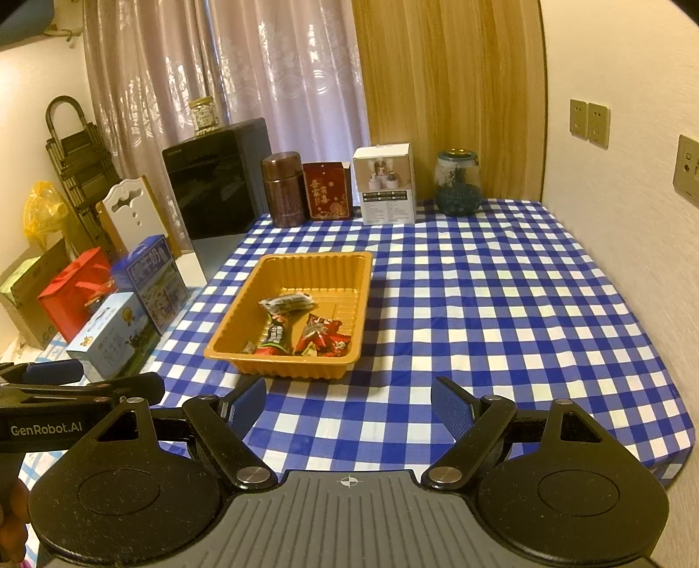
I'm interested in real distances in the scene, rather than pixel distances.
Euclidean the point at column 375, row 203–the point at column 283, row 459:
0.629 metres.
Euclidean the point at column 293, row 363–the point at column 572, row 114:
0.806 metres.
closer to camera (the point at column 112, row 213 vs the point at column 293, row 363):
The point at column 293, row 363.
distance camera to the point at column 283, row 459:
0.349 metres.
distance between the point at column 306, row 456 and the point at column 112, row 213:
1.445 metres.
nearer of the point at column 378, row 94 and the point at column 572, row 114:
The point at column 572, row 114.
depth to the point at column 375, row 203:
0.784 metres.
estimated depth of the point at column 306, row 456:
0.350 metres.
